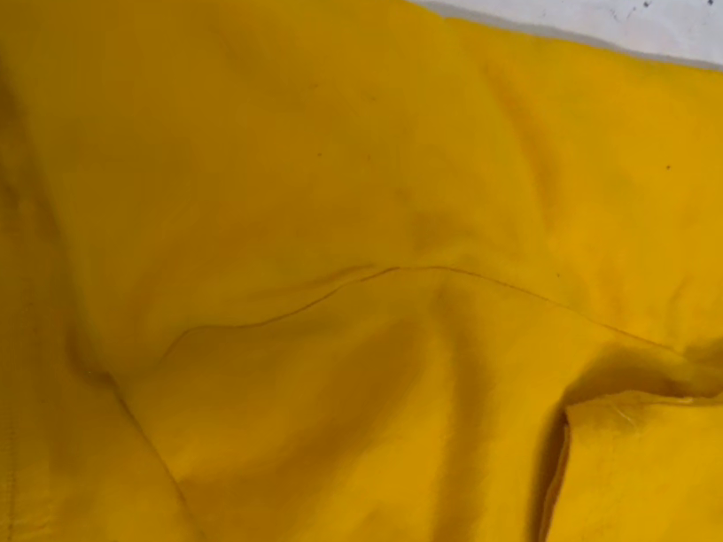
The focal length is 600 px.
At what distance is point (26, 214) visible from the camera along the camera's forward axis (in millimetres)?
139

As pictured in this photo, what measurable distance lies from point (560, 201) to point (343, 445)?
3.37 inches

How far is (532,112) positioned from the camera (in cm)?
15.9

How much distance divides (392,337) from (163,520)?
6.7cm

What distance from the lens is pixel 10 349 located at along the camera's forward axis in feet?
0.450

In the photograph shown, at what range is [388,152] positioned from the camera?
14.5cm

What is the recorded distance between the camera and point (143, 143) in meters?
0.131

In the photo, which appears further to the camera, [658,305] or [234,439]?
[658,305]

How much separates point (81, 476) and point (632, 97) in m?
0.173

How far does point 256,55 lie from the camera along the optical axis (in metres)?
0.135

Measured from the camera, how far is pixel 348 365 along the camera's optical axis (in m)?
0.148

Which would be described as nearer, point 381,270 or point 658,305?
point 381,270

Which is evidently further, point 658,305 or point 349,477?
point 658,305

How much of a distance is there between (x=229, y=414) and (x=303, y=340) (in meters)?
0.024

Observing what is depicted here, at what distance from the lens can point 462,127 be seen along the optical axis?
0.151 meters

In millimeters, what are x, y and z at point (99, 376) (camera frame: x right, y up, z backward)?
(-57, -22, -140)

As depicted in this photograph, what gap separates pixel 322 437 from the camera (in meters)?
0.146

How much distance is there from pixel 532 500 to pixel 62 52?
15.0 cm

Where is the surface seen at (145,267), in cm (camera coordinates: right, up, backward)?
(-4.5, 0.1, -13.3)

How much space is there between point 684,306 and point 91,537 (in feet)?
0.572

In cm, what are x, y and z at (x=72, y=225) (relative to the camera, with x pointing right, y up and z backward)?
(-5.6, 0.8, -12.6)
